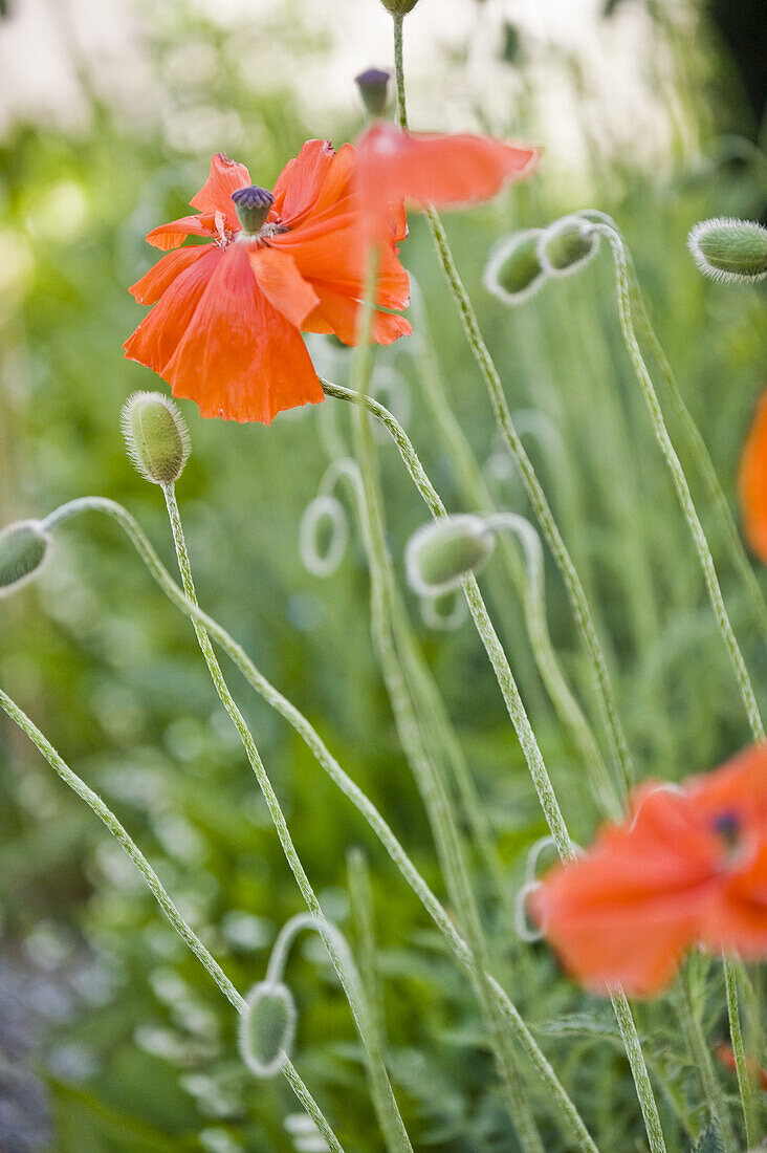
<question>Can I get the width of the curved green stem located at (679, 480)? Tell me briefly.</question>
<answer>Maybe 0.003 metres.</answer>
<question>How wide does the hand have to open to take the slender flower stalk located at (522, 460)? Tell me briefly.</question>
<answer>About 0.003 metres, judging by the image.</answer>
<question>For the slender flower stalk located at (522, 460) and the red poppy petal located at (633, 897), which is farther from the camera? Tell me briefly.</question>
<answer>The slender flower stalk is more distant.</answer>
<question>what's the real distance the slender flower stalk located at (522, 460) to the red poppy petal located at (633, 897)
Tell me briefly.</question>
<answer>Just about 0.136 metres.</answer>
